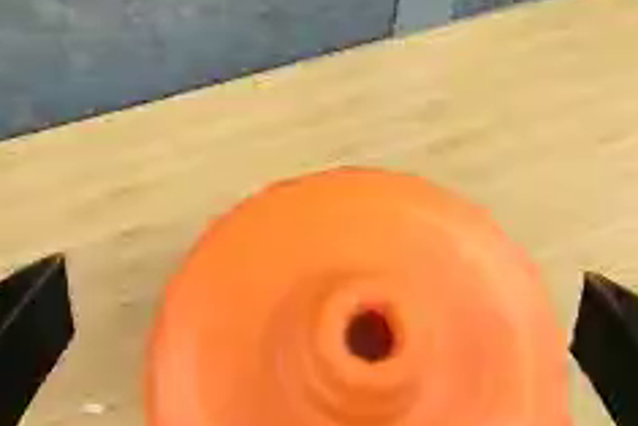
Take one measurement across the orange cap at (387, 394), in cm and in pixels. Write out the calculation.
True span: about 6.3 cm
Edge pixels: (147, 394), (566, 394)
Span in the image = 566 - 147 = 419 px
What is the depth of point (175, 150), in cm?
34.5
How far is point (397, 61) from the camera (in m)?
0.38
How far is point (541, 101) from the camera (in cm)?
36.3
